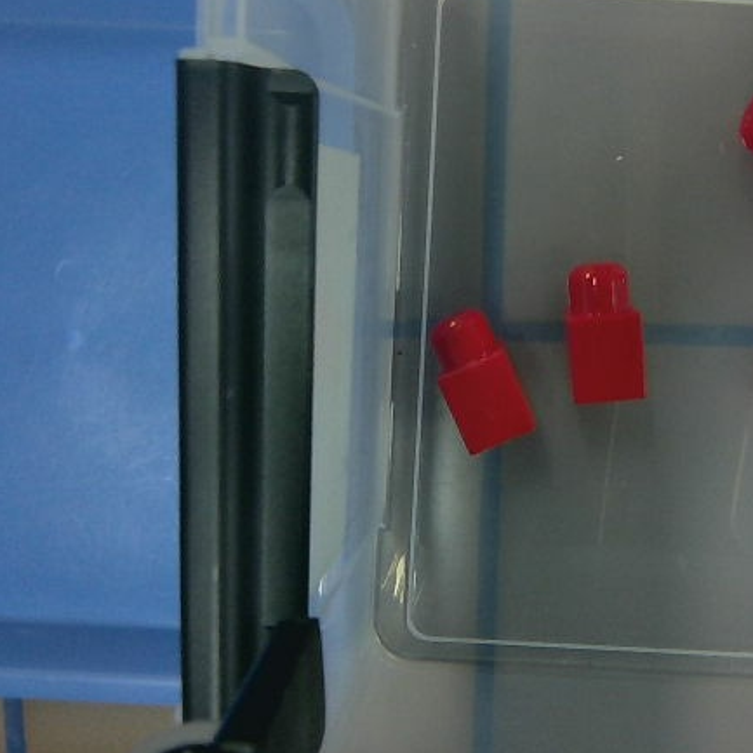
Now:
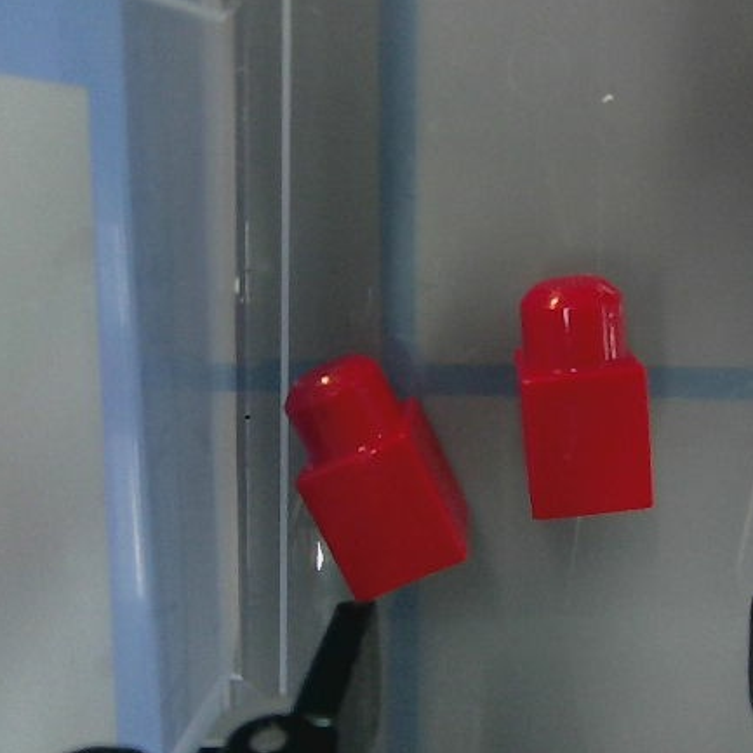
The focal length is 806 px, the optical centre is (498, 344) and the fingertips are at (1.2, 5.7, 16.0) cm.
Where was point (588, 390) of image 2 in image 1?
[606, 326]
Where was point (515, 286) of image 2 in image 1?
[564, 271]
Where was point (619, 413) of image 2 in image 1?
[626, 338]
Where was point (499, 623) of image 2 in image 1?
[552, 487]
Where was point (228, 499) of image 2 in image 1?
[387, 404]
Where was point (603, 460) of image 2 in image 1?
[616, 366]
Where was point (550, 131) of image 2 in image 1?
[586, 178]
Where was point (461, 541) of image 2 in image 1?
[532, 419]
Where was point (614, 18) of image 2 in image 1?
[623, 113]
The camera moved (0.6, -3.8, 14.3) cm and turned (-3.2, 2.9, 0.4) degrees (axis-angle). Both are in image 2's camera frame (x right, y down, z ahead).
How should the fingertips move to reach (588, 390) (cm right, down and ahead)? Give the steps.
Match in image 1: (606, 326)
Lens distortion: small
Corrected for the turn = (606, 326) rotated by (3.2, -2.9, -0.4) degrees = (565, 280)
Parallax in y = 280 - 390 = -110 px
Pixels from centre = 280 - 344 = -64 px
Depth = (focal length * move down - pixels from centre * move ahead) / parallax = (806 * (-3.8) - (-64) * 14.3) / (-110) = (-3062.8 - (-915.2)) / (-110) = -2147.6 / (-110) = 19.5 cm
Right of the camera = (x - centre x) * depth / focal length = (588 - 498) * 19.5 / 806 = 2.2 cm
Down from the camera = (y - centre y) * depth / focal length = (390 - 344) * 19.5 / 806 = 1.1 cm
Offset = (right, down, depth) - fingertips = (2.2, 1.1, 19.5) - (1.2, 5.7, 16.0) = (1.0, -4.6, 3.5) cm
If I closed now, would that point be between the fingertips? no
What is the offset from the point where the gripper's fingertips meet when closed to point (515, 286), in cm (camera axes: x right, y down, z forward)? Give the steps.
Match in image 1: (564, 271)
Lens distortion: small
Corrected for the turn = (564, 271) rotated by (3.2, -2.9, -0.4) degrees = (523, 225)
Parallax in y = 225 - 286 = -61 px
Pixels from centre = 225 - 344 = -119 px
Depth = (focal length * move down - pixels from centre * move ahead) / parallax = (806 * (-3.8) - (-119) * 14.3) / (-61) = (-3062.8 - (-1701.7)) / (-61) = -1361.1 / (-61) = 22.3 cm
Right of the camera = (x - centre x) * depth / focal length = (515 - 498) * 22.3 / 806 = 0.5 cm
Down from the camera = (y - centre y) * depth / focal length = (286 - 344) * 22.3 / 806 = -1.6 cm
Offset = (right, down, depth) - fingertips = (0.5, -1.6, 22.3) - (1.2, 5.7, 16.0) = (-0.7, -7.3, 6.3) cm
If I closed now, would that point be between the fingertips? no
